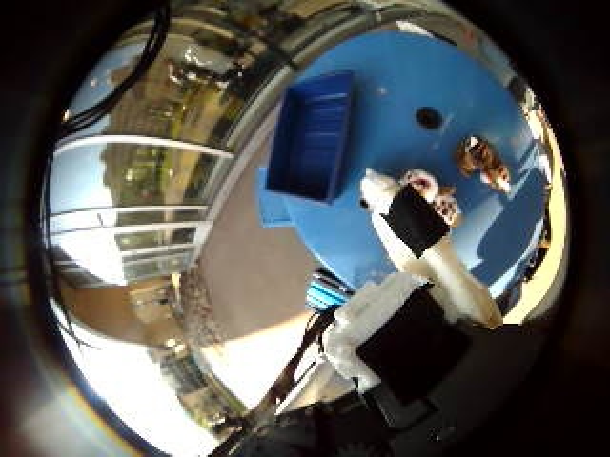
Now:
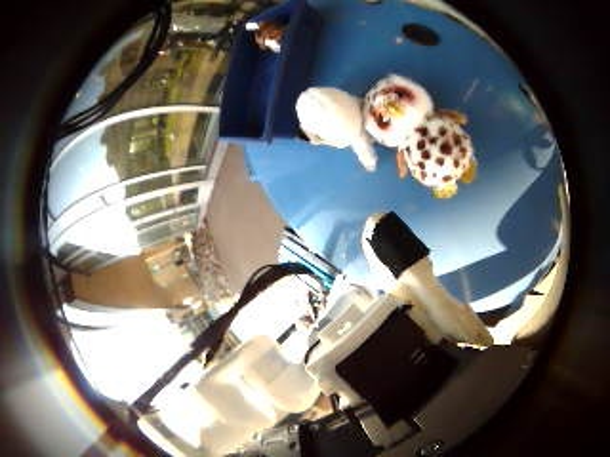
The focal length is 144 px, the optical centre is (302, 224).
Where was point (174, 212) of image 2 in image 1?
[165, 249]
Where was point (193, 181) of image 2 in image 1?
[190, 221]
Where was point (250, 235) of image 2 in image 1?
[249, 279]
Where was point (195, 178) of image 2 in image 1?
[193, 217]
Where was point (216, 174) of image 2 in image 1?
[215, 217]
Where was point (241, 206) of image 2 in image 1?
[240, 250]
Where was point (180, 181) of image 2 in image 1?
[174, 219]
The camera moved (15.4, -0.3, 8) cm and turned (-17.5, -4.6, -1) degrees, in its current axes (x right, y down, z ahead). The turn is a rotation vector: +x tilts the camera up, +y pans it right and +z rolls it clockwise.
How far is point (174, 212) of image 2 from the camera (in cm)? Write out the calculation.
Same point in image 1: (165, 249)
Lens distortion: too large to triangulate
Estimated depth: about 252.0 cm
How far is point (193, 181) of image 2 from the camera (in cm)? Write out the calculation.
Same point in image 1: (190, 221)
Lens distortion: too large to triangulate
Estimated depth: about 214.0 cm
